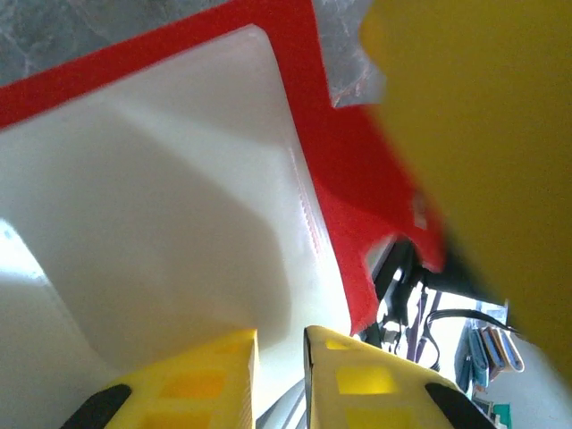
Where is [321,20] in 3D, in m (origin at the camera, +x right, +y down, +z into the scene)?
(0.016, -0.080, 0.143)

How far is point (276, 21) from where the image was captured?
0.095 m

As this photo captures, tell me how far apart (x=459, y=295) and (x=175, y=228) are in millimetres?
254

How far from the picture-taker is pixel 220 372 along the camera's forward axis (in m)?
0.070

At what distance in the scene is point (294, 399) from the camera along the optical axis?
0.548 ft

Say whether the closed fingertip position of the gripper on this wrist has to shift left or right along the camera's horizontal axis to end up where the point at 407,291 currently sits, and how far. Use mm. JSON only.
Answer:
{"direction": "right", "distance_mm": 95}

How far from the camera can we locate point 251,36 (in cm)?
9.1

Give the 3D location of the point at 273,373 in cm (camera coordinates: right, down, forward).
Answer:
(-0.2, 4.4, 9.9)

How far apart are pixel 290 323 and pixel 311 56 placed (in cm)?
7.6

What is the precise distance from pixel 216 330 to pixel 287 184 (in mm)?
44

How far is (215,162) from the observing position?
0.087m

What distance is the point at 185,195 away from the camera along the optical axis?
0.083 meters

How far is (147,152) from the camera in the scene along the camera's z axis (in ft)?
0.253

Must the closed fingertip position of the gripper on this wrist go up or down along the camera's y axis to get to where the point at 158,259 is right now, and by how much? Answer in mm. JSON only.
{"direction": "up", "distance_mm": 25}

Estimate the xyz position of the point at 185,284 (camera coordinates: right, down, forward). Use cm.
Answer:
(-2.3, 1.6, 8.3)

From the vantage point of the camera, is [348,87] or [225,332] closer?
[225,332]

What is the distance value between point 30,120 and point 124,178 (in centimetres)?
1.9

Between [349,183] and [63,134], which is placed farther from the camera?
[349,183]

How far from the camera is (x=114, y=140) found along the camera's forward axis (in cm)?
7.3

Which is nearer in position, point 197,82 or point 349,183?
point 197,82

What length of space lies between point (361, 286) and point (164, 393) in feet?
0.250

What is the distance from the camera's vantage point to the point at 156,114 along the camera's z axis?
0.254 ft

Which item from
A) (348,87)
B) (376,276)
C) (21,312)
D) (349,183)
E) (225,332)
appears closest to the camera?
(21,312)

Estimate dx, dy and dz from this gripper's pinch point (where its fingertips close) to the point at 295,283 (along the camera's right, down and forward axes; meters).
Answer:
(0.003, -0.015, 0.007)

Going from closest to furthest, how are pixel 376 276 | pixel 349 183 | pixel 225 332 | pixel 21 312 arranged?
1. pixel 21 312
2. pixel 225 332
3. pixel 349 183
4. pixel 376 276

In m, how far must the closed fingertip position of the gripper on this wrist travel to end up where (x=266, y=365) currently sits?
0.009

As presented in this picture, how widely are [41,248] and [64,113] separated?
2.7 cm
